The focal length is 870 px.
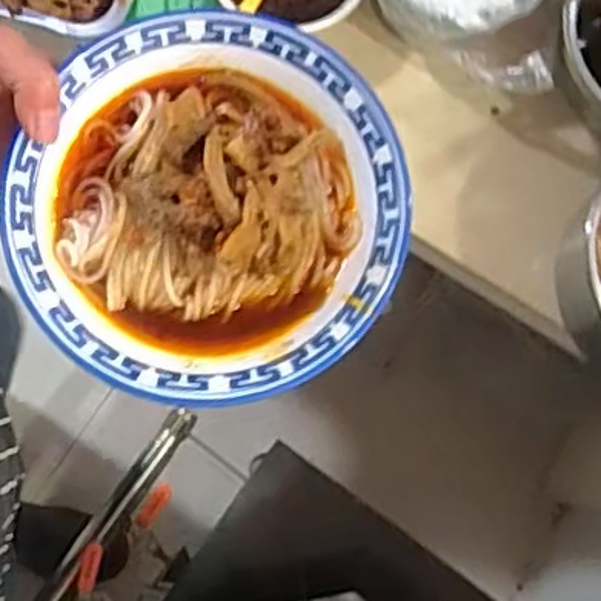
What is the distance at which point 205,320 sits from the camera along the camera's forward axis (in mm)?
439

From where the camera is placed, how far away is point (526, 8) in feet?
2.128

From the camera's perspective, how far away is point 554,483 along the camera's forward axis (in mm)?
1431

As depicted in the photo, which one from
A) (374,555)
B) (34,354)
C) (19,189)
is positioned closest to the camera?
(19,189)

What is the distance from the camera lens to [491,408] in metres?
1.421

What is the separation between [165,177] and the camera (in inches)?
16.98

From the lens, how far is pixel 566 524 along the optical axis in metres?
1.418

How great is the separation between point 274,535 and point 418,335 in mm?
460

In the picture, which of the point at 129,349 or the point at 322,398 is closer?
the point at 129,349

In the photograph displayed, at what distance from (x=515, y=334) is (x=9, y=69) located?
3.451 feet

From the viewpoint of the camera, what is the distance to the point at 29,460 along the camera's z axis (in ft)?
4.506

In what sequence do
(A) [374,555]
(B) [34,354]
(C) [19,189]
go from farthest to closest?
(B) [34,354] > (A) [374,555] > (C) [19,189]

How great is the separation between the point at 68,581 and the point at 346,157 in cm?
78.7

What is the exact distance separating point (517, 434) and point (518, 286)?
0.750 m

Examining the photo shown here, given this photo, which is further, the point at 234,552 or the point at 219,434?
the point at 219,434

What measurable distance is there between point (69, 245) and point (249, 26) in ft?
0.479

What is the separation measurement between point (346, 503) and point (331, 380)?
16.71 inches

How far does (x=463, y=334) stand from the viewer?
135.4 cm

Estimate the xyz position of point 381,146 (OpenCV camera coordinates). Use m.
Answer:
(0.040, -0.078, 0.436)

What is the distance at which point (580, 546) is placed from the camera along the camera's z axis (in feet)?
4.432

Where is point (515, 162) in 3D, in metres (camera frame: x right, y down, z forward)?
(0.177, -0.117, 0.730)

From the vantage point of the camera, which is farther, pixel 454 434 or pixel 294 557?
pixel 454 434

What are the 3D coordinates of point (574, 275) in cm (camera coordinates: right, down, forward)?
(22.0, -2.4, 73.3)
